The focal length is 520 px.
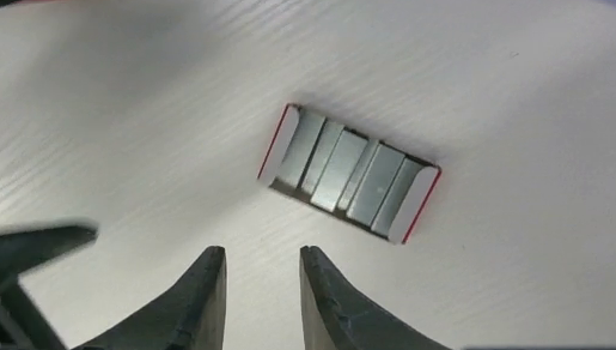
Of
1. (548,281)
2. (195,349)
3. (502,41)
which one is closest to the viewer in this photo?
(195,349)

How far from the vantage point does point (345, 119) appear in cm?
23.6

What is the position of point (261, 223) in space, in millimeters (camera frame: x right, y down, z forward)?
(-24, 24, 254)

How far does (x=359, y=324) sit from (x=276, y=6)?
17.2 cm

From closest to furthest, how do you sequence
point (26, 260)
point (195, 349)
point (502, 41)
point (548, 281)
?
point (195, 349)
point (26, 260)
point (502, 41)
point (548, 281)

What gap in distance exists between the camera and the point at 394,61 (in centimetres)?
22.7

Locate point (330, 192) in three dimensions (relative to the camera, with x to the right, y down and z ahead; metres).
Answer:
(0.010, 0.008, 0.238)

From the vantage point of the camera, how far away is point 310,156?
0.234 metres

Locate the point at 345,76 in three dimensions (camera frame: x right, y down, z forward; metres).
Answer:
(0.016, -0.043, 0.231)

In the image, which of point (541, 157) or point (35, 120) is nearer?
point (541, 157)

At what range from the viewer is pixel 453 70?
0.225 meters

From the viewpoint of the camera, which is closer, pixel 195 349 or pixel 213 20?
pixel 195 349

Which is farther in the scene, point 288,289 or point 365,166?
point 288,289

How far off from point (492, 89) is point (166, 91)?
146mm

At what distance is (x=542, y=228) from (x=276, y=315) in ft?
0.437

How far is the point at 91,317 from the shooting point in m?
0.284

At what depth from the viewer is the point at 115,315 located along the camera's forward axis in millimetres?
281

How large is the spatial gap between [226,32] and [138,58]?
0.045 m

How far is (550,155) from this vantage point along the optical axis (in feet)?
0.750

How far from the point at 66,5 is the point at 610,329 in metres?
0.295

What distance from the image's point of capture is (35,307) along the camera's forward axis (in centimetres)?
29.0

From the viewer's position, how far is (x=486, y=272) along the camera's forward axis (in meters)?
0.245

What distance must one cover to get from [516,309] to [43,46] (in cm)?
26.0
